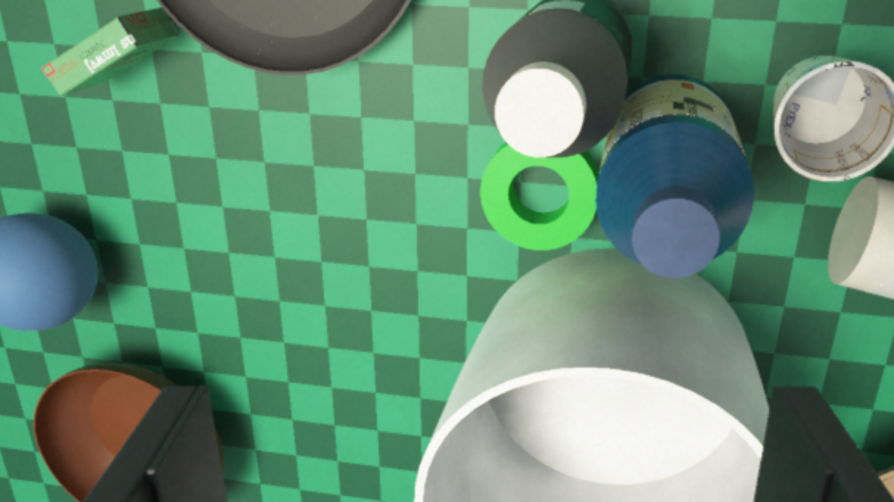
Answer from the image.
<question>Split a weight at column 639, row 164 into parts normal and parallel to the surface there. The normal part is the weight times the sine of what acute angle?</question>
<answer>About 33°.</answer>
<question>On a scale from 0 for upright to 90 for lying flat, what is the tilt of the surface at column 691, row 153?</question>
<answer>About 33°.</answer>
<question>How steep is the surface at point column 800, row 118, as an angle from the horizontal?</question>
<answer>About 0°.</answer>
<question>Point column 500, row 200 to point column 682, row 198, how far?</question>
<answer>About 15.5 centimeters.</answer>
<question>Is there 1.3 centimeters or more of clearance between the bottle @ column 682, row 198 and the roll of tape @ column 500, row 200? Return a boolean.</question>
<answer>False</answer>
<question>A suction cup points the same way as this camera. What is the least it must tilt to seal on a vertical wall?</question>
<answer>About 63°.</answer>
